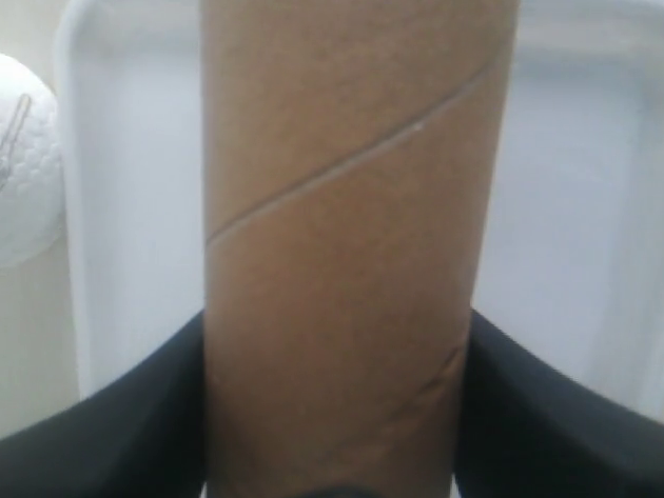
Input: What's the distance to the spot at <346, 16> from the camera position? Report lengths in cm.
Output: 6.8cm
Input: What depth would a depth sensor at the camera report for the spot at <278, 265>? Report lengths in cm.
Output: 7.9cm
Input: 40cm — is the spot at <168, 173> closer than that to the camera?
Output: yes
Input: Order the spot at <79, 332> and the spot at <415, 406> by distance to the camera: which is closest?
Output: the spot at <415, 406>
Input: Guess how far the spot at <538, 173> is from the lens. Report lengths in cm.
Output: 14.9cm
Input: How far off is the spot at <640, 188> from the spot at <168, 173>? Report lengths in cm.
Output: 14.6cm
